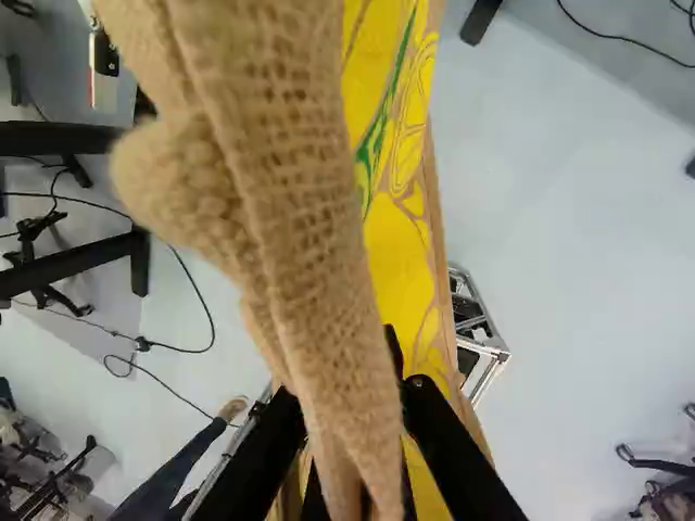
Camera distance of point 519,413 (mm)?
1339

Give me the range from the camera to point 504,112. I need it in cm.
87.6

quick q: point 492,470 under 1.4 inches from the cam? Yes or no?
no

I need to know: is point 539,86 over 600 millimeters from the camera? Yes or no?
yes

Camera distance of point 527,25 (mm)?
773

